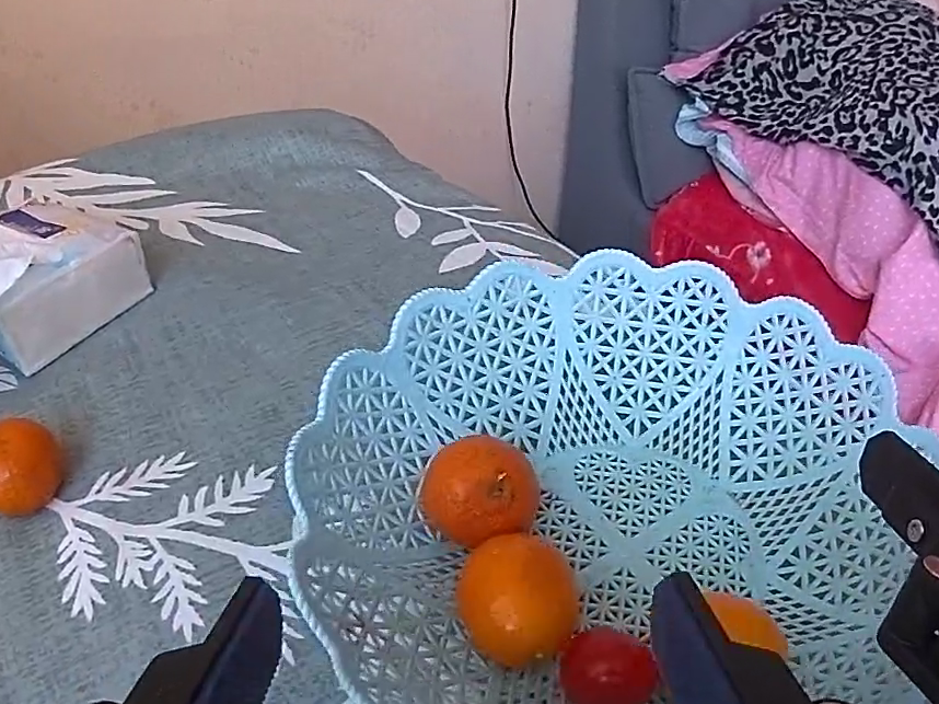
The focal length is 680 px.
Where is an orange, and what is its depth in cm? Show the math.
Position in the image: (518, 604)
Edge pixels: (495, 536), (539, 658)
Size in the image = √((539 - 495)² + (658 - 536)²) = 130 px
Physical size ≈ 3.9 cm
Distance from the camera = focal length · physical size / size in the image = 680 · 3.9 / 130 = 20.4 cm
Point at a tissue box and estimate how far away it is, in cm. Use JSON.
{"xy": [92, 278], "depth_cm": 30.5}
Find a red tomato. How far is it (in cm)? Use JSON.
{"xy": [610, 673], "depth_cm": 17.7}
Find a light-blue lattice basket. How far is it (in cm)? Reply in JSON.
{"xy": [694, 426], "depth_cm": 26.6}
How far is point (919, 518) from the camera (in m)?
0.128
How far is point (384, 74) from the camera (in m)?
1.235
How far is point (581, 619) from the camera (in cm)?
21.3
